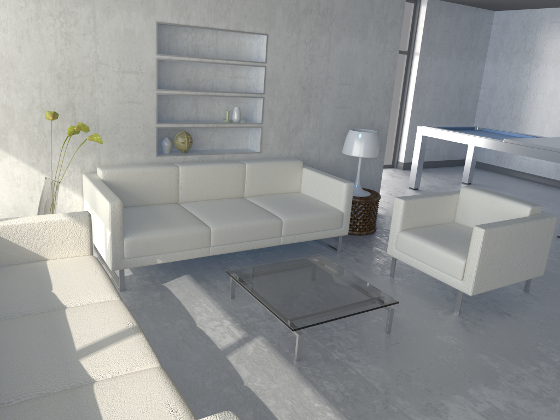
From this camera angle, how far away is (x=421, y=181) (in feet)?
22.6

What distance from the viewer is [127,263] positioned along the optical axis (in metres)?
3.01

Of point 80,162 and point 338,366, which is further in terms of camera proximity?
point 80,162

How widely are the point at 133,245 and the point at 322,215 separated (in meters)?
1.45

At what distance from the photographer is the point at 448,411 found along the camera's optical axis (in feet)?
7.17

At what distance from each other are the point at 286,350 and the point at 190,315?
0.64 metres

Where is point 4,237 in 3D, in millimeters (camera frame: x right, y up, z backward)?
(-1376, -138, -2419)

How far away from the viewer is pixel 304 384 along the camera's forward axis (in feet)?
7.54

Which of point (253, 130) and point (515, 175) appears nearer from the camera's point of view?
point (253, 130)

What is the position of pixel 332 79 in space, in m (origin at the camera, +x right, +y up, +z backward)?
(0.48, 1.20, -4.44)

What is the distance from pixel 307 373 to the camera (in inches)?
93.6

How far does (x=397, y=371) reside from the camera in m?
2.45

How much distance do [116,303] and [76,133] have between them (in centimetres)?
149

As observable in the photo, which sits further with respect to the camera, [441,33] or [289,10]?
[441,33]

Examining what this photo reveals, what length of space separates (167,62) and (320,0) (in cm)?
142

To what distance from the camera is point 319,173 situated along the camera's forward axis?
408 centimetres

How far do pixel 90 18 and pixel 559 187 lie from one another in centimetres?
666

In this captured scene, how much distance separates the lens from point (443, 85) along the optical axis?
756cm

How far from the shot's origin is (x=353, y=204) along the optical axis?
4.35 m

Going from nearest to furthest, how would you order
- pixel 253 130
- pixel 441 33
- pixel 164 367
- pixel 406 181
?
1. pixel 164 367
2. pixel 253 130
3. pixel 406 181
4. pixel 441 33

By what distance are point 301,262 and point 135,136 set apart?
1.58 m

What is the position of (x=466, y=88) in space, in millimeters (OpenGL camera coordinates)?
(3016, 1971, -7854)

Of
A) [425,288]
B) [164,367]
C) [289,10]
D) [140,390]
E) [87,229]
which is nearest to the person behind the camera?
[140,390]
